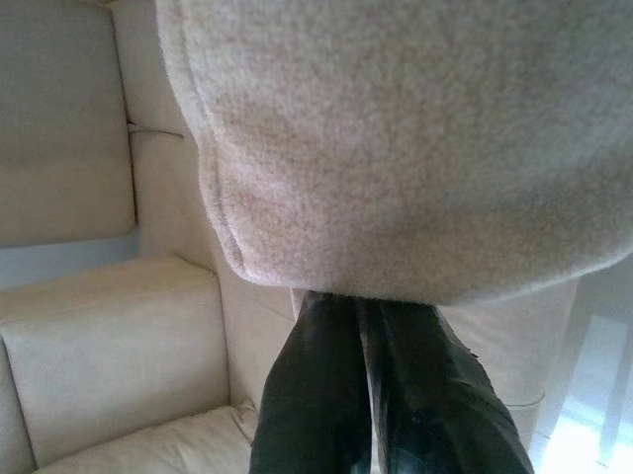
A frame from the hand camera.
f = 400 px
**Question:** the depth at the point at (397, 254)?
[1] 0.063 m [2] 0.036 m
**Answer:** 1

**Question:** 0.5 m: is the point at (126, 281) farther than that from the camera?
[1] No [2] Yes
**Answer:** 2

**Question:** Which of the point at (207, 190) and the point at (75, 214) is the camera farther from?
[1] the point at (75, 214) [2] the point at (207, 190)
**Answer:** 1

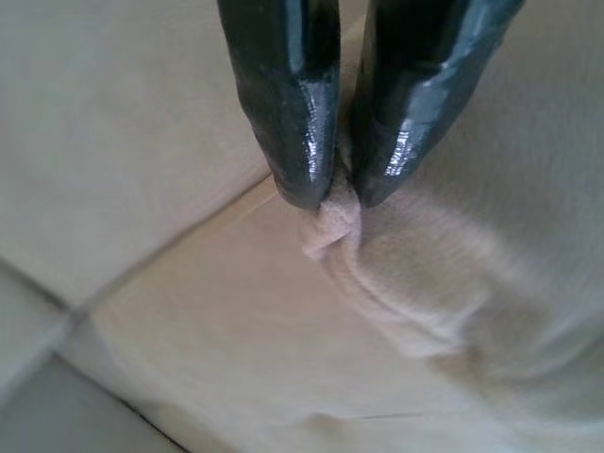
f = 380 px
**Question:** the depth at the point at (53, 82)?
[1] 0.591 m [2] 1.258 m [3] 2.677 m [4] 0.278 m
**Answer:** 4

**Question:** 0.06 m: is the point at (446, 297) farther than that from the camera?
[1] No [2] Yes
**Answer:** 2

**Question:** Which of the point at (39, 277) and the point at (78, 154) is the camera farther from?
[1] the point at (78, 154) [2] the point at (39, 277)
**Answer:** 2

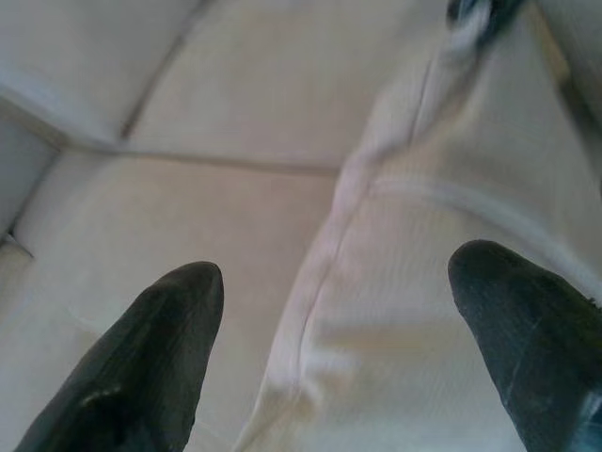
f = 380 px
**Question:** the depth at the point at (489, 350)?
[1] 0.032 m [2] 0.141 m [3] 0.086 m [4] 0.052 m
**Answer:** 3

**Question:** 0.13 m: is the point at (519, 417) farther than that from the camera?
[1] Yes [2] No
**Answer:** 2

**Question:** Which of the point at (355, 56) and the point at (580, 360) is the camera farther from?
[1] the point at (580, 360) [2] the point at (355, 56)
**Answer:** 2

